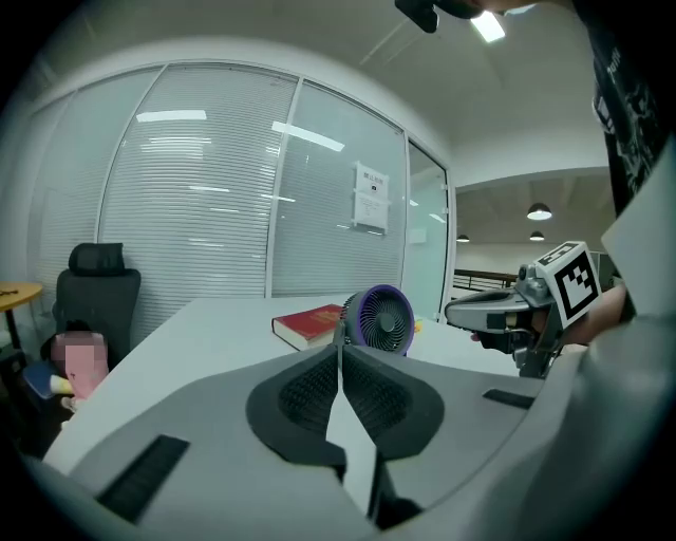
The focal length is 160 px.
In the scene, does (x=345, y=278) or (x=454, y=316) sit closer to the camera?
(x=454, y=316)

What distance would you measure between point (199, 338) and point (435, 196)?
2.44 m

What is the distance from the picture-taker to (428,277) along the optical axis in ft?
5.74

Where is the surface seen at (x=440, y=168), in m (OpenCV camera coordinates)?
(1.445, -1.430, 1.797)

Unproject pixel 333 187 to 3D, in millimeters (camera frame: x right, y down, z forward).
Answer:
(-34, -555, 1004)

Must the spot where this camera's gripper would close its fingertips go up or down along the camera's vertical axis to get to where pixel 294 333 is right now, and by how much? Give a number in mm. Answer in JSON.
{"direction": "down", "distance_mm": 110}

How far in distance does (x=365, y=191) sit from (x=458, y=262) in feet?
10.63

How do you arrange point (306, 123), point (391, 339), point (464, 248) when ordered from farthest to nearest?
1. point (464, 248)
2. point (306, 123)
3. point (391, 339)

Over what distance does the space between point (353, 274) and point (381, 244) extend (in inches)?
13.81

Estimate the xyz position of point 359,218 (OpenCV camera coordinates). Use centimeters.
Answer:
(15.3, -37.2, 110.8)

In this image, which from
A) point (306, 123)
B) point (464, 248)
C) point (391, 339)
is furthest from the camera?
point (464, 248)

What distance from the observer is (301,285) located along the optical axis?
96.1 centimetres

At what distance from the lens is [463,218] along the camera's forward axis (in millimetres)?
2881

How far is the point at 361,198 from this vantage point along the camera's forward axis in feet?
3.62

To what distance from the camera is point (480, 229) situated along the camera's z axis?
2.61m

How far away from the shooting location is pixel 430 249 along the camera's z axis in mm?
1729

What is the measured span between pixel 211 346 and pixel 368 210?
1.17m

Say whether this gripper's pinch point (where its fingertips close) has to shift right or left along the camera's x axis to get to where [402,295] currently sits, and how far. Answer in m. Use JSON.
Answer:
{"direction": "right", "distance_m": 0.131}

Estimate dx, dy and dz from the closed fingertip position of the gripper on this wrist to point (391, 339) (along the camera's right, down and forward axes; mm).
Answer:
(98, 86, 184)

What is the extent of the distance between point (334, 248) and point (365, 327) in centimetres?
80.8

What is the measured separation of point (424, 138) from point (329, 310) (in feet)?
7.29

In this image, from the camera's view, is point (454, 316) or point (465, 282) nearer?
point (454, 316)

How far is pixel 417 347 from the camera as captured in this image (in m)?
0.42

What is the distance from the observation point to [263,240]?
832mm

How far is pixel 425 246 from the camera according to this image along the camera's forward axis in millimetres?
1674

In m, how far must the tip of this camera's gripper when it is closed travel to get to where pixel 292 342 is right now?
0.35

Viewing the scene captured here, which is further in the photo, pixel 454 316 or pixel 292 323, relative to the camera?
pixel 292 323
